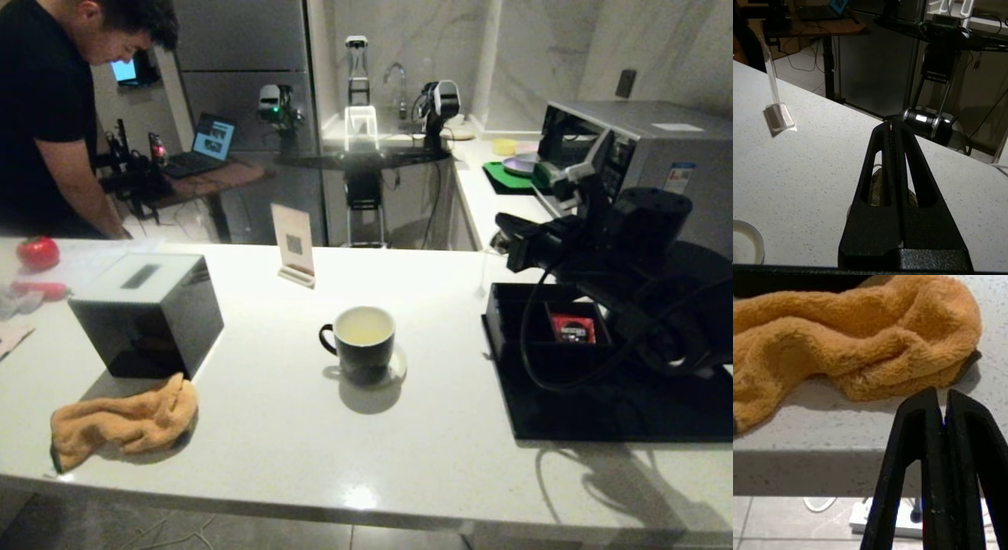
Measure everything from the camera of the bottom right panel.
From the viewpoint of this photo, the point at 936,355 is 34.9 cm away.
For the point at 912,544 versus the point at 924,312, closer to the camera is the point at 924,312.
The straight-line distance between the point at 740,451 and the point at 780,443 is 2.2 cm.
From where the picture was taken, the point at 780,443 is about 33.5 cm away.
